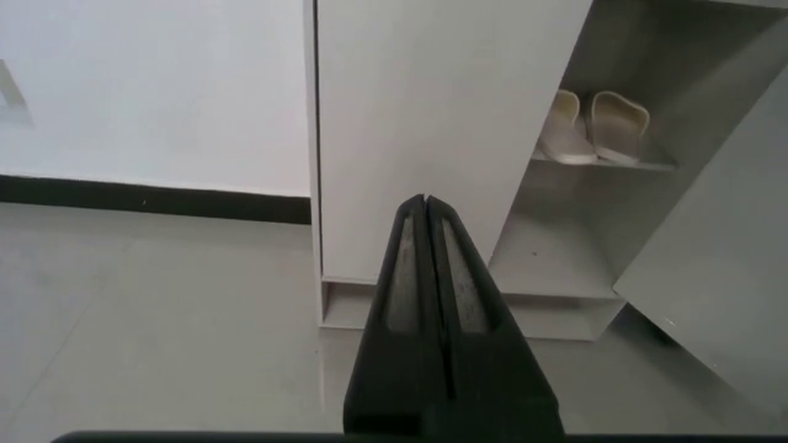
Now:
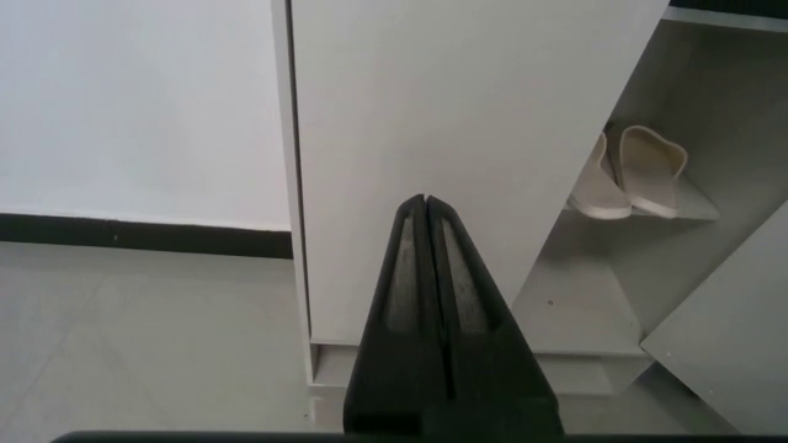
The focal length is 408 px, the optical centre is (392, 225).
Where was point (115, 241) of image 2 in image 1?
[143, 206]
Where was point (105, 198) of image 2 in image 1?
[136, 165]
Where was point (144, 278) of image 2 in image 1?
[171, 238]
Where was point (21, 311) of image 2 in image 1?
[64, 264]
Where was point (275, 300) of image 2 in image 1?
[288, 258]
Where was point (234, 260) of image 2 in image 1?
[251, 224]
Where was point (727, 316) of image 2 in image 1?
[680, 251]
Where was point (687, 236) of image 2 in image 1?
[651, 188]
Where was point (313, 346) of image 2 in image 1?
[324, 284]
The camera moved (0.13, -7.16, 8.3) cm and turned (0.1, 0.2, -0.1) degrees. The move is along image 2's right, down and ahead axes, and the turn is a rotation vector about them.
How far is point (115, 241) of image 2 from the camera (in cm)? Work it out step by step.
Same point in image 1: (143, 206)
Lens distortion: small
Without the rotation = (143, 206) rotated by (-0.1, -0.2, 0.1) degrees = (141, 206)
Parallax in y = 206 - 241 = -35 px
Pixels from centre = 206 - 225 = -19 px
Depth = (focal length · move down - pixels from centre · move ahead) / parallax = (408 · (-7.16) - (-19) · 8.3) / (-35) = (-2921.28 - (-157.7)) / (-35) = -2763.58 / (-35) = 79.0 cm
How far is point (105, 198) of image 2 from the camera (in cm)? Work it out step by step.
Same point in image 1: (136, 165)
Lens distortion: small
Without the rotation = (136, 165) rotated by (-0.1, -0.2, 0.1) degrees = (134, 165)
Parallax in y = 165 - 198 = -33 px
Pixels from centre = 165 - 225 = -60 px
Depth = (focal length · move down - pixels from centre · move ahead) / parallax = (408 · (-7.16) - (-60) · 8.3) / (-33) = (-2921.28 - (-498)) / (-33) = -2423.28 / (-33) = 73.4 cm
